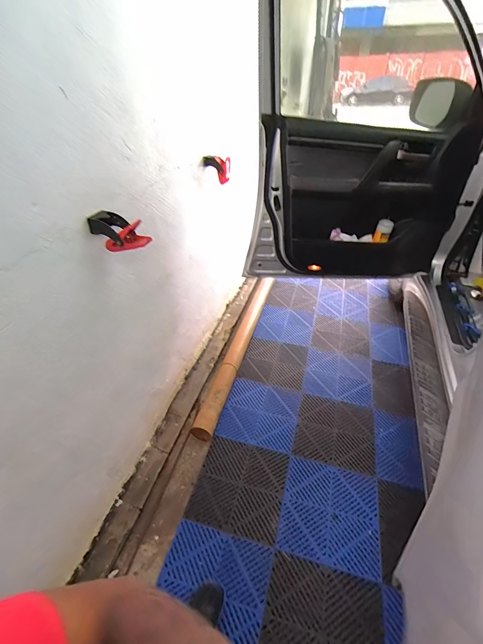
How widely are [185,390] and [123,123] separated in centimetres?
131.0

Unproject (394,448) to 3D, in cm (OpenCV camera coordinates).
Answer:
(74.9, 61.8, 153.0)

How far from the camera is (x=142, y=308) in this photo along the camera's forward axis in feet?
4.652

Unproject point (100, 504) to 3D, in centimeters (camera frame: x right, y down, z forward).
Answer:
(-56.2, 73.0, 125.0)

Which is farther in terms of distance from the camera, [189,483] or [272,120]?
[189,483]

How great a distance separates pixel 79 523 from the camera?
1152 millimetres

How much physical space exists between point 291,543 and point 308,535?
80 mm

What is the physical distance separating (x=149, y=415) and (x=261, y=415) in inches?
22.84

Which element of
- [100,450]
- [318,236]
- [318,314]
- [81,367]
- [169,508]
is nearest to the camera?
[81,367]

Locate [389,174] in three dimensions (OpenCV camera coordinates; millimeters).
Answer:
(649, -649, 1376)

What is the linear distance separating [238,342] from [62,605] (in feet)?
5.829

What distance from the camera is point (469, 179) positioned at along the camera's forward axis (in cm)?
153.1

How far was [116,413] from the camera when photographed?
51.41 inches

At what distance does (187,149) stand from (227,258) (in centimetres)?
96.5

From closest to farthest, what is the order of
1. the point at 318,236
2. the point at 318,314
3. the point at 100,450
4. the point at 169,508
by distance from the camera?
the point at 100,450 → the point at 169,508 → the point at 318,236 → the point at 318,314

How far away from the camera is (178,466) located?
1497 millimetres

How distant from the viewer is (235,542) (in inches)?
48.90

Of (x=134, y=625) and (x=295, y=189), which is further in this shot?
(x=295, y=189)

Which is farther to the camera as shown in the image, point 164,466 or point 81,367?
point 164,466

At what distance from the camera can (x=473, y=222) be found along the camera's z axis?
5.263 feet

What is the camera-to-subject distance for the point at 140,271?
1.310m

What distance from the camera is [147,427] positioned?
5.017 ft

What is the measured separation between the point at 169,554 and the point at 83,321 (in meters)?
0.952
